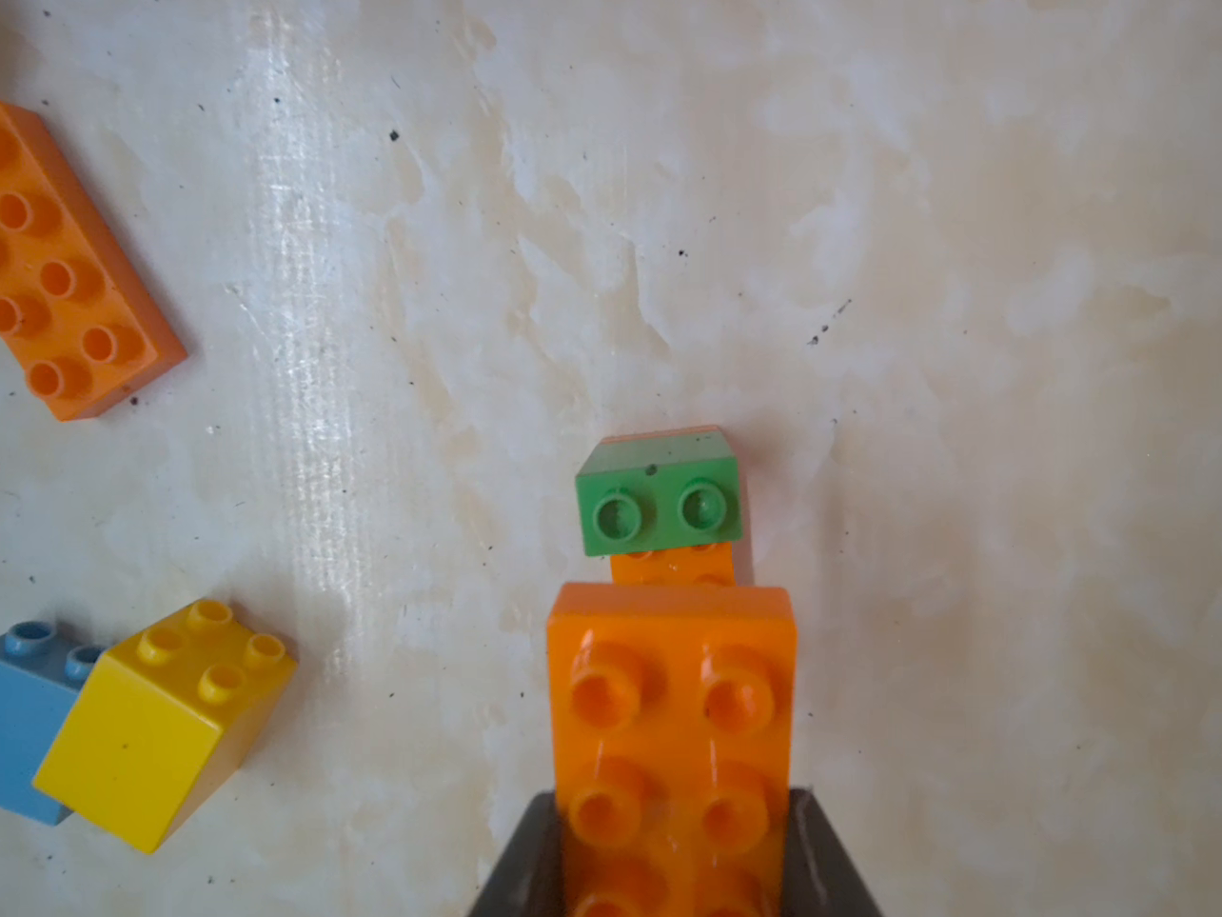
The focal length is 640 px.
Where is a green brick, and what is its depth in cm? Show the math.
Pixel: (669, 481)
Opposite edges: (579, 502), (738, 482)
Size in pixels = sqrt((738 - 579)**2 + (502 - 482)**2) = 160 px
True size ~ 2.9 cm
Distance from the camera = focal length * true size / size in pixels = 640 * 2.9 / 160 = 11.6 cm
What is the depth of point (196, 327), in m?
0.166
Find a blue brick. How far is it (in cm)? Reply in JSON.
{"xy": [28, 671], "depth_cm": 16.4}
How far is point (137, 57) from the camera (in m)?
0.156
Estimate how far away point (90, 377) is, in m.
0.158
